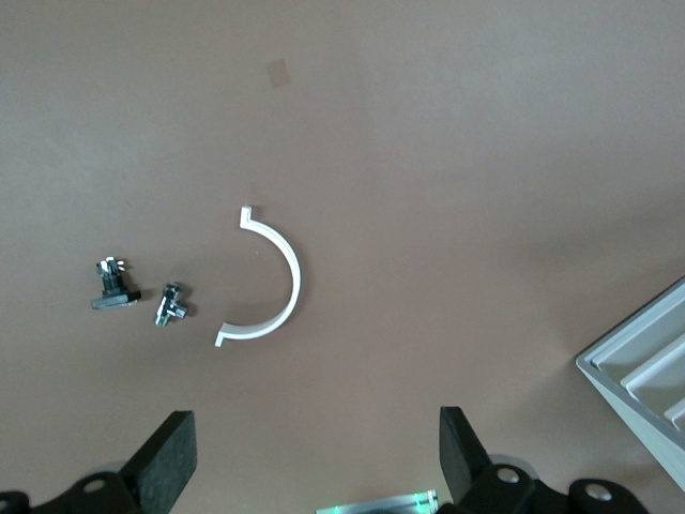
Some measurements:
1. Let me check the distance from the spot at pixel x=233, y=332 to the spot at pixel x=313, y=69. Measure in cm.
Looks like 35cm.
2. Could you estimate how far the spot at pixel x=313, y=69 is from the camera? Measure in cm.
It's roughly 49cm from the lens.
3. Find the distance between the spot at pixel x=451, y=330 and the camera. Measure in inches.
About 23in from the camera.
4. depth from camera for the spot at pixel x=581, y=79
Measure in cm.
Estimated at 50cm.
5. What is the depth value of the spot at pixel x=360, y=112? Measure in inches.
It's roughly 20in from the lens.
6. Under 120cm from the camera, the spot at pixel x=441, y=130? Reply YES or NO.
YES
